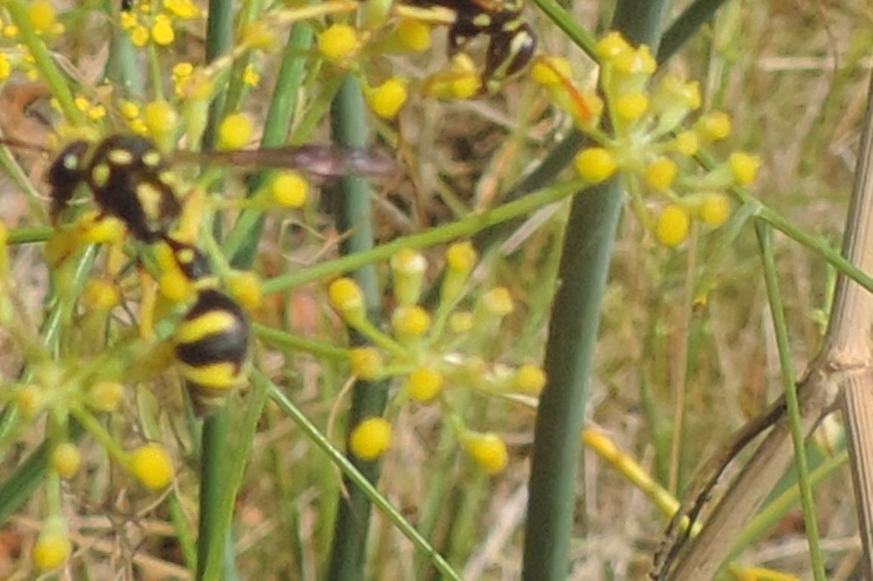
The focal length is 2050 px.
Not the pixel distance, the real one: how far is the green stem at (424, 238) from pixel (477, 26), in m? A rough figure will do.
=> 0.03
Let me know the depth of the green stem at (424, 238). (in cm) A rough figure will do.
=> 10
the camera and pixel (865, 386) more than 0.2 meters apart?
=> No.
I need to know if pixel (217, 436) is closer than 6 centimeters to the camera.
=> No.
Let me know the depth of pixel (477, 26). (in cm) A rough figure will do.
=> 12
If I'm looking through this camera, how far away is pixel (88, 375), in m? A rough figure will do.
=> 0.10
